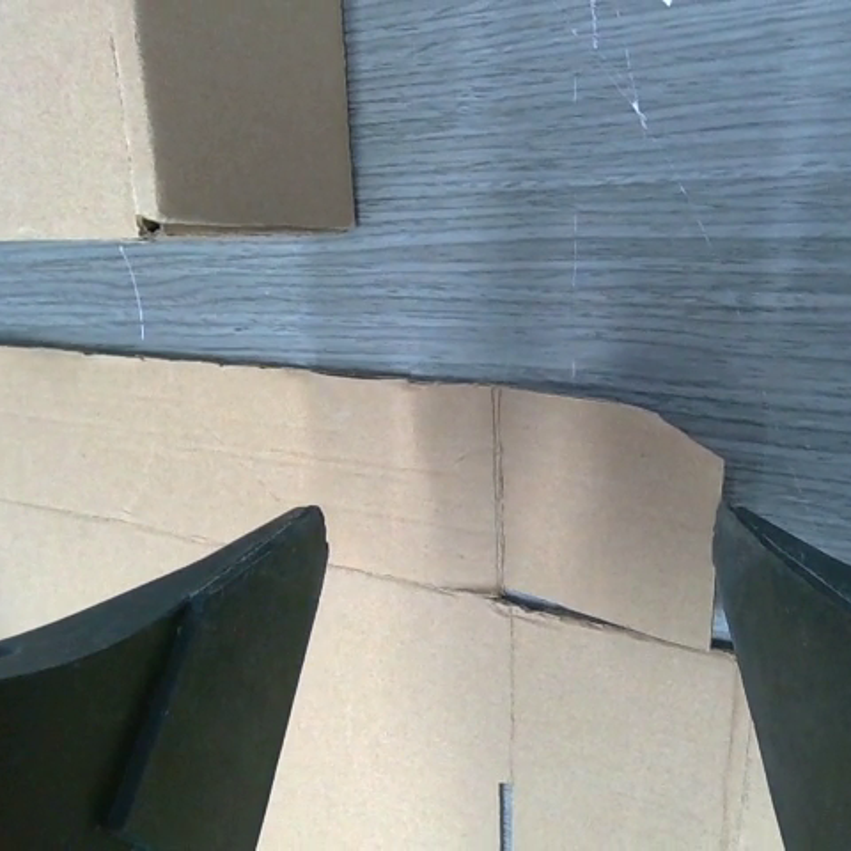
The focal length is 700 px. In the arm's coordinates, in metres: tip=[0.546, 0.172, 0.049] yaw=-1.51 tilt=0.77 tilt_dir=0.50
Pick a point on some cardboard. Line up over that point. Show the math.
Cardboard: pixel (124, 119)
Spot straight below the gripper: (557, 484)
Error right in the picture ≈ -0.059 m
Error up in the picture ≈ 0.078 m
Picture right, in the arm's axes = (cos(yaw), sin(yaw)) = (cos(-1.51), sin(-1.51)) = (0.061, -0.998)
Picture up, in the arm's axes = (-sin(yaw), cos(yaw)) = (0.998, 0.061)
Move = error right × picture right + error up × picture up = -0.059 × (0.061, -0.998) + 0.078 × (0.998, 0.061) = (0.074, 0.064) m
Target = tip + move = (0.546, 0.172) + (0.074, 0.064) = (0.620, 0.236) m
Distance to move = √(0.074² + 0.064²) = 0.098 m
Lined up to begin with (within 0.02 m)? 0.098 ≥ 0.02, so no
